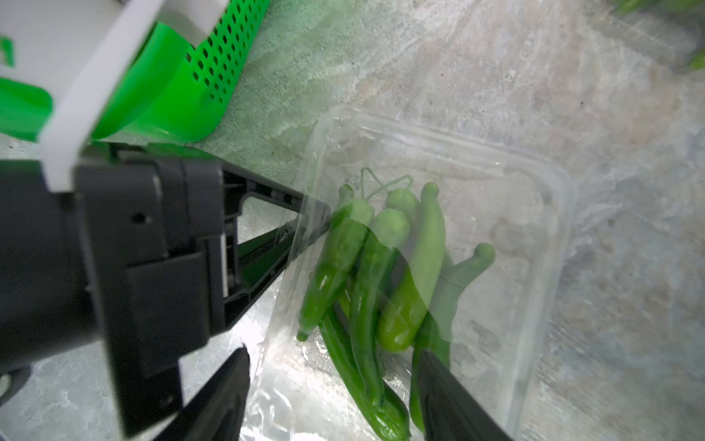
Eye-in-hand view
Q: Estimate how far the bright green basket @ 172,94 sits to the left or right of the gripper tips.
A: Something like 9.6 centimetres to the left.
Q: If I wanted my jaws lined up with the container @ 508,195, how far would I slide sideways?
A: About 12.5 centimetres to the right.
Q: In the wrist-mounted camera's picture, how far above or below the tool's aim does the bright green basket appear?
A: It's 8.5 centimetres up.
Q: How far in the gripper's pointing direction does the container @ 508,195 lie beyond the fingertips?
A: Approx. 10.9 centimetres.
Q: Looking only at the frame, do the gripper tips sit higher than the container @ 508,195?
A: No.
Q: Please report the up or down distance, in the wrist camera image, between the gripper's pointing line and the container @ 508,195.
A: 2.2 centimetres up.
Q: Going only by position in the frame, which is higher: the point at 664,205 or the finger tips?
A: In the frame, the point at 664,205 appears higher than the finger tips.
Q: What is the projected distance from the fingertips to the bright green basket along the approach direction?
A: About 9.4 centimetres along the axis.
